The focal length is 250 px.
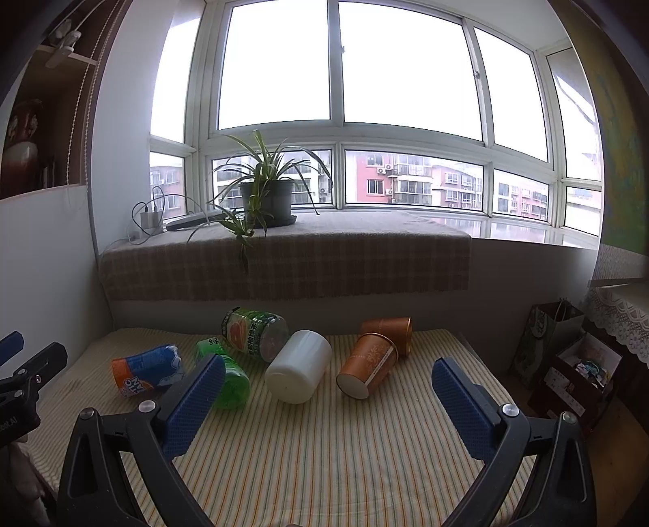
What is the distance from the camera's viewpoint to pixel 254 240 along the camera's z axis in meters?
0.48

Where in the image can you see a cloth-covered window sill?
(284, 260)

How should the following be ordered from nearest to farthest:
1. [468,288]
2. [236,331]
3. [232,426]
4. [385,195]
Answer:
[232,426]
[236,331]
[468,288]
[385,195]

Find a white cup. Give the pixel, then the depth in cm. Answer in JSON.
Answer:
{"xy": [298, 367], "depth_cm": 30.9}

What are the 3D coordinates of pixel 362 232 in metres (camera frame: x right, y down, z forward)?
(0.070, -0.096, 0.488)

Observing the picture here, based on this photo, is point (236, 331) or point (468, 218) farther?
point (468, 218)

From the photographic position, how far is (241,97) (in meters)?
1.05

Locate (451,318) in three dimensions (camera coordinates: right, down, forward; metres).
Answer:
(0.306, 0.092, 0.560)

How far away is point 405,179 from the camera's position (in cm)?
126.5

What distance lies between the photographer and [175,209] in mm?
1007

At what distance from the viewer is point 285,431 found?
0.899ft

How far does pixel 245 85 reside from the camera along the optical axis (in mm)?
1034

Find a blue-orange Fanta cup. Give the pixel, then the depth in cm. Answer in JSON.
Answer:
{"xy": [146, 371], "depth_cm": 28.5}

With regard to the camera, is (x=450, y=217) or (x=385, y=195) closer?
(x=450, y=217)

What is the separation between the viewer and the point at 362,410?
0.31m

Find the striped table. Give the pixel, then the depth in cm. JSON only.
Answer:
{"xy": [345, 454], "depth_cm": 24.1}

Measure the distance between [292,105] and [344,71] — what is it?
1.248 feet

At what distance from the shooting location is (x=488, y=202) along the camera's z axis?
4.214ft

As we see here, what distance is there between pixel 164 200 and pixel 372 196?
1.04m

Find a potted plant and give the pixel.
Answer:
[266,197]

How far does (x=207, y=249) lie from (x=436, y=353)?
49.7 centimetres

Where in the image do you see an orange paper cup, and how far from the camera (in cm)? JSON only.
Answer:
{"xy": [367, 369], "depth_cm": 32.4}

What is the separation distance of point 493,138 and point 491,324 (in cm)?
134.7
